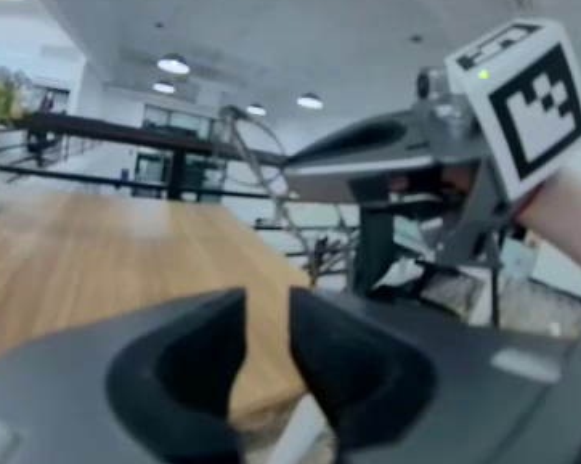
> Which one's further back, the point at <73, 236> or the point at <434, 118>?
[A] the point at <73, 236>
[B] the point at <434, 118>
[A]
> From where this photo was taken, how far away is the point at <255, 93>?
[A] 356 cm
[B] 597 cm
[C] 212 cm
[B]
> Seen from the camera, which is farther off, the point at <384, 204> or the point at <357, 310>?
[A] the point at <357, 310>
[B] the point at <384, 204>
[B]
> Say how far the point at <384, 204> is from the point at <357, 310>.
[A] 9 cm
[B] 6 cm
[A]
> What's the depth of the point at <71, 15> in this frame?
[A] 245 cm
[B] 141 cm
[B]
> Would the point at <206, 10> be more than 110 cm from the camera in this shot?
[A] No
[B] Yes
[B]
